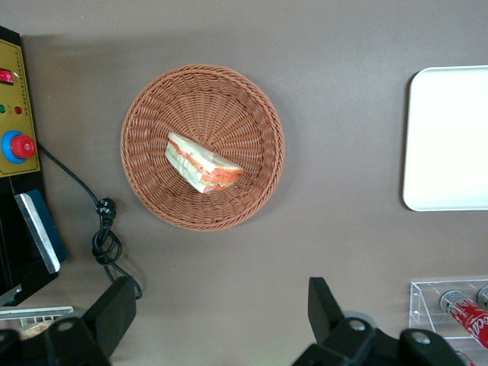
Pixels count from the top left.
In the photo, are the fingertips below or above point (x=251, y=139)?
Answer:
Below.
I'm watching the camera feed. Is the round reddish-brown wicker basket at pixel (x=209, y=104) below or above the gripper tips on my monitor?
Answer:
Above.
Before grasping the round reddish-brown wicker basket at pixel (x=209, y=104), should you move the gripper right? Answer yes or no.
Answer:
No.
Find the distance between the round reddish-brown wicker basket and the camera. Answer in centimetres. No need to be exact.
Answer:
55 centimeters.
